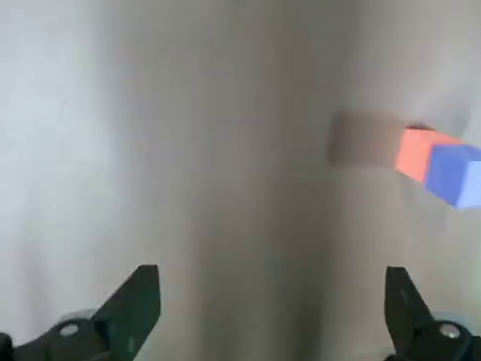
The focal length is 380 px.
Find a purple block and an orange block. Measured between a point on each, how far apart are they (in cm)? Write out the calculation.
Purple block: pixel (465, 175), depth ≈ 43.4 cm
Orange block: pixel (417, 140), depth ≈ 51.1 cm
Difference across the image ≈ 5.1 cm
Depth difference = 51.1 - 43.4 = 7.7 cm
Total distance = √(difference across the image² + depth difference²) = √(5.1² + 7.7²) = 9.2 cm
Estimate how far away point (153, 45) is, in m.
0.379
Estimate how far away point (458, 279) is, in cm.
69.6
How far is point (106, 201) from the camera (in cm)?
41.2
